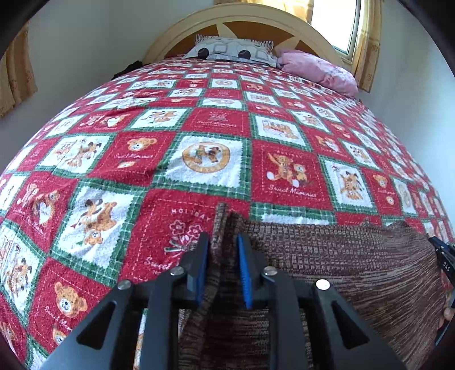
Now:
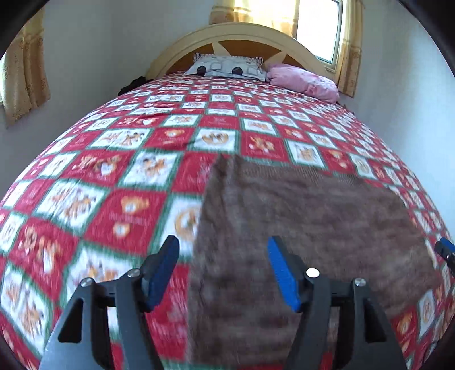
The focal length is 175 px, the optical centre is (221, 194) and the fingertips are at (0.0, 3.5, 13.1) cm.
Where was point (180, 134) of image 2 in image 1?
[149, 146]
